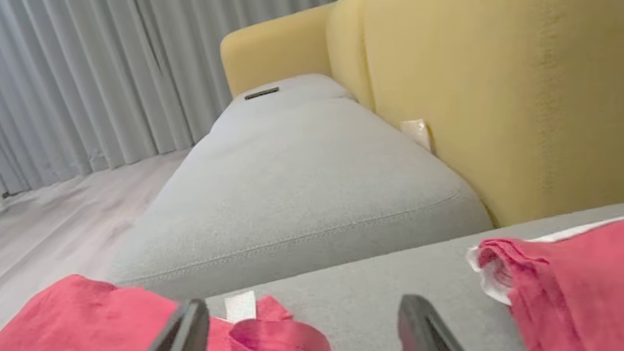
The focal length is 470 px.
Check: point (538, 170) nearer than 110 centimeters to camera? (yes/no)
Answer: Yes.
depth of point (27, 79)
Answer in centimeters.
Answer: 362.8
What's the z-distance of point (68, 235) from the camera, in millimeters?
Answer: 2210
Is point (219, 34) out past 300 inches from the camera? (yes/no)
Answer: No.
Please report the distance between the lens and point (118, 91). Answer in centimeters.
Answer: 370.2
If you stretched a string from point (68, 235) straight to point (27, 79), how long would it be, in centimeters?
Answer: 197.3
